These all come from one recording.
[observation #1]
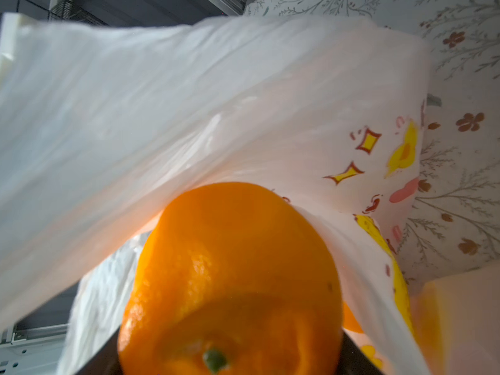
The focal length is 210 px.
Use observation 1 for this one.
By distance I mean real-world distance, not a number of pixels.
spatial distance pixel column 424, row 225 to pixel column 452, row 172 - 2.0 inches
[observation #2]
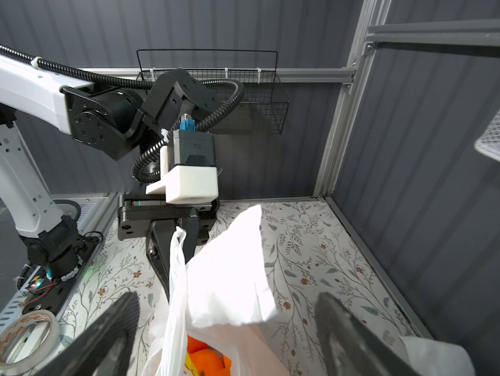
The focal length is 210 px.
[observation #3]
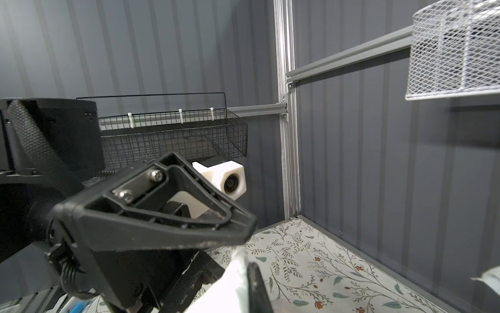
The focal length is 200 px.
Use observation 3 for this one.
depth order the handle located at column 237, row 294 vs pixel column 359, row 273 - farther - pixel column 359, row 273
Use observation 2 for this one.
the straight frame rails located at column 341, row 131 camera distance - 27.7 inches
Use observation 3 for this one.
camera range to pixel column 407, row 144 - 16.0 inches
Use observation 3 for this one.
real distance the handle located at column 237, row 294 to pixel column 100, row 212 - 2.6 inches
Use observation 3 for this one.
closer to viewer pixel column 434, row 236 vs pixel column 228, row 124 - pixel column 434, row 236
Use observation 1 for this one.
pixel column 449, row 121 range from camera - 8.2 inches
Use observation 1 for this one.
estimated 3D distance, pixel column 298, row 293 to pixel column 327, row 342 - 0.5 inches
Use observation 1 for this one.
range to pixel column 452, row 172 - 8.0 inches
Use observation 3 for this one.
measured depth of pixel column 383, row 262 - 19.0 inches
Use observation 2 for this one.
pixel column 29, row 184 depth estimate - 13.4 inches
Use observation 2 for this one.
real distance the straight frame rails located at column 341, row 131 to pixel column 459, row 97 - 12.5 inches
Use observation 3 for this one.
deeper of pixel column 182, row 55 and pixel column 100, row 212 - pixel column 182, row 55
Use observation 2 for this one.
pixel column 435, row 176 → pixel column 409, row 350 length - 13.4 inches
